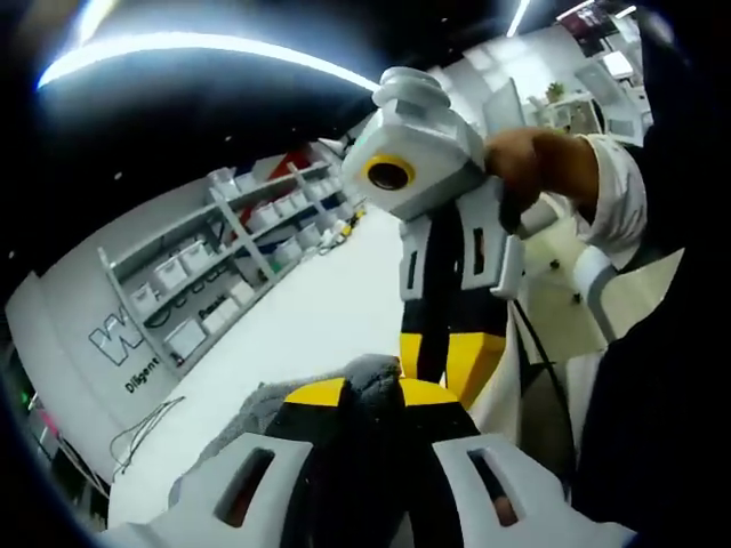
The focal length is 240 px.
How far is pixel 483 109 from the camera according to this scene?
0.95 metres

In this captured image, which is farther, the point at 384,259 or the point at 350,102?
the point at 350,102

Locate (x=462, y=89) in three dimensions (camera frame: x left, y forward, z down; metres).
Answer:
(-2.050, 3.956, -4.087)

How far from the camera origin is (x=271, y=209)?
293.6 centimetres

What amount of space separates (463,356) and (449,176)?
9.5cm

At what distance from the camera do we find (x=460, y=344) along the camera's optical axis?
0.11 m

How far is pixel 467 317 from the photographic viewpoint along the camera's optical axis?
11.2cm

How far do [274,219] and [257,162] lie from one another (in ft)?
5.41

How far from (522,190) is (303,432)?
16.9 centimetres

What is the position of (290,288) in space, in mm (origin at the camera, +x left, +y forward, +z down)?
(319, 943, 60)

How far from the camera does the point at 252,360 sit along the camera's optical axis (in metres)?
0.44

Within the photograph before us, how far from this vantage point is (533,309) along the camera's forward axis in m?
1.01

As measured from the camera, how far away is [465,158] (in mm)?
107

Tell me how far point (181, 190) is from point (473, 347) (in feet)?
12.20

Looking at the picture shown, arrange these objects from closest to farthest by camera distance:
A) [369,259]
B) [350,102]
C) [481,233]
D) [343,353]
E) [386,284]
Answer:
[481,233] → [343,353] → [386,284] → [369,259] → [350,102]

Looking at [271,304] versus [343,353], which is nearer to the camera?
[343,353]

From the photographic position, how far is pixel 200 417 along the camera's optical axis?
0.33 metres
